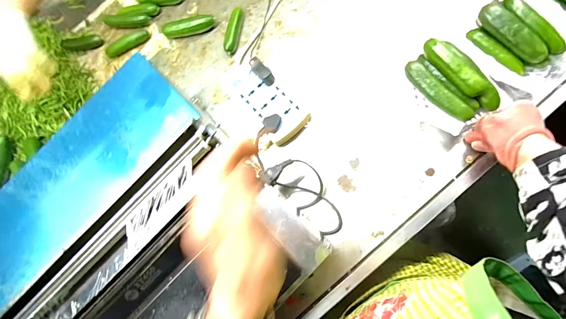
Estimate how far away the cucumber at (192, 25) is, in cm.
61.8
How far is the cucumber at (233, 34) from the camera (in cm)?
59.2
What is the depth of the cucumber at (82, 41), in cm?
67.3
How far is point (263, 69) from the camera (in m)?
0.507
